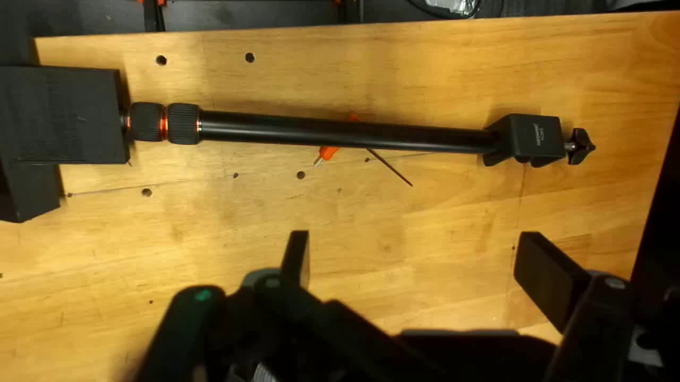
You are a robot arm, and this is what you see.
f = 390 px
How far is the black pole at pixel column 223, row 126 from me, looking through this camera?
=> 0.353 metres
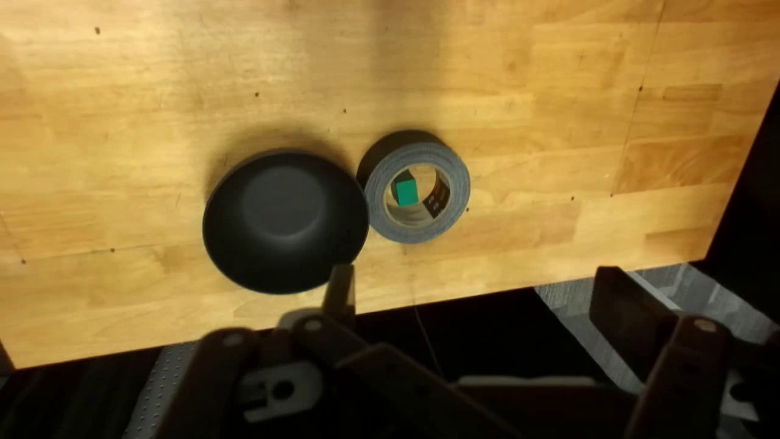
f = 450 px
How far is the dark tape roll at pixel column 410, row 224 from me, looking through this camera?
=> 0.530 metres
